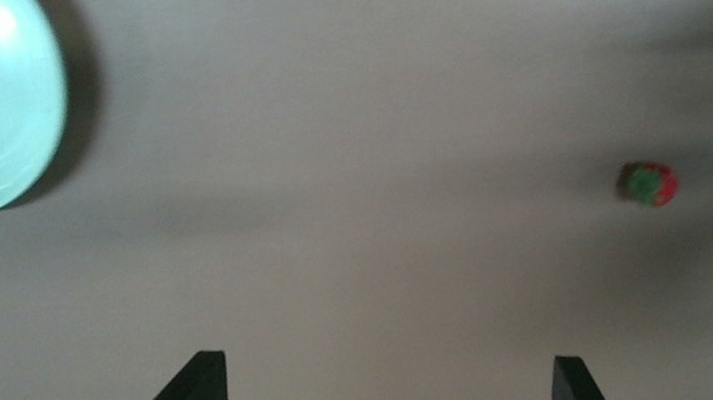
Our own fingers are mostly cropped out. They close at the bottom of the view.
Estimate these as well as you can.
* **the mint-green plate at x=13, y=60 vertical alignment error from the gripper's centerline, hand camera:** Up: 4.7 inches
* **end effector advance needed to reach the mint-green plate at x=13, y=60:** 7.7 inches
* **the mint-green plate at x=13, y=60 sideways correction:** Left: 9.9 inches
